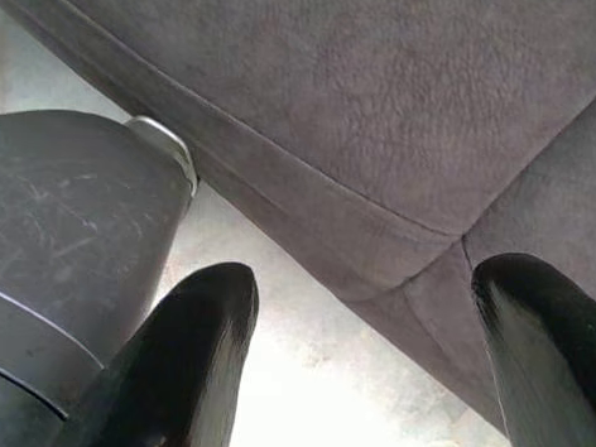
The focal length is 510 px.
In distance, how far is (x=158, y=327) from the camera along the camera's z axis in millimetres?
73

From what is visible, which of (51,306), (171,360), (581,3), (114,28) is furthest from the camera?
(114,28)

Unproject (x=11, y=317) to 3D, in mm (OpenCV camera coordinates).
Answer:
(-54, 18, 99)

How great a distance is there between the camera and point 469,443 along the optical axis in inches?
27.29

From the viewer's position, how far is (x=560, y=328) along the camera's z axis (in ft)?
0.23

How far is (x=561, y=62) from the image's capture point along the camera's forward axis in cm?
21.0

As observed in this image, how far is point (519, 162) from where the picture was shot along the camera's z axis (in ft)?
0.74

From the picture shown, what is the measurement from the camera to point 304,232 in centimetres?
29.2

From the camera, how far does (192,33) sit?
22.0cm

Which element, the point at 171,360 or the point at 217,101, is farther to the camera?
the point at 217,101

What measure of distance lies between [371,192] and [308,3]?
0.09 metres

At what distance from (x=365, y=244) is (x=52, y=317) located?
19.2cm

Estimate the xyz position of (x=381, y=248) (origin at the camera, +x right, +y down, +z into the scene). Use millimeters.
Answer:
(45, 13, 273)

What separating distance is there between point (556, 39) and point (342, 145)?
9.8 centimetres

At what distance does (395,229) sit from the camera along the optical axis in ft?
0.85

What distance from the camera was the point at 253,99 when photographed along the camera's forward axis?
0.760 ft

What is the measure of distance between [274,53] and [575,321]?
0.565ft

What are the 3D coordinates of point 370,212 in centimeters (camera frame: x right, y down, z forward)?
(3.6, -0.6, 25.5)

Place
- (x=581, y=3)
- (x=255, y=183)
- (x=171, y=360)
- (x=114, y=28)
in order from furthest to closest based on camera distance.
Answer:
(x=255, y=183) → (x=114, y=28) → (x=581, y=3) → (x=171, y=360)

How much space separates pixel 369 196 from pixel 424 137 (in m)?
0.04

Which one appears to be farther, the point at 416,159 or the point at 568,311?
the point at 416,159

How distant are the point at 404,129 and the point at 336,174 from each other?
0.04 meters

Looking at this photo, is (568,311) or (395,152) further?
(395,152)
